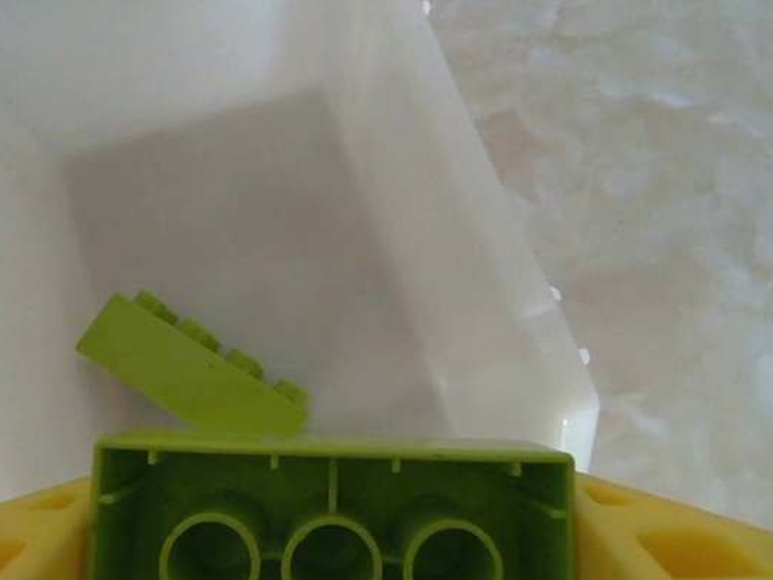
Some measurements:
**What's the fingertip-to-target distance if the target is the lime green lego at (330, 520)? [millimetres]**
21 mm

